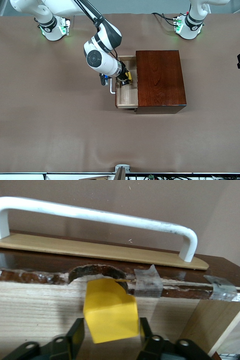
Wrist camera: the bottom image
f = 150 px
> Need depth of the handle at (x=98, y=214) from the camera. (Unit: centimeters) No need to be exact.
approximately 11 cm
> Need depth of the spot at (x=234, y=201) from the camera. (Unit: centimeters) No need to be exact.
approximately 26 cm
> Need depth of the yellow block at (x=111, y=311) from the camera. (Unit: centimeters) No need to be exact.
approximately 13 cm
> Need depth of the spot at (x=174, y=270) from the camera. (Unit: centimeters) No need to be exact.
approximately 12 cm
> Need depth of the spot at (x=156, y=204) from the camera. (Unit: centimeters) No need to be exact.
approximately 25 cm
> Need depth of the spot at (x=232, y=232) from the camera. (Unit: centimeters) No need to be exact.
approximately 30 cm
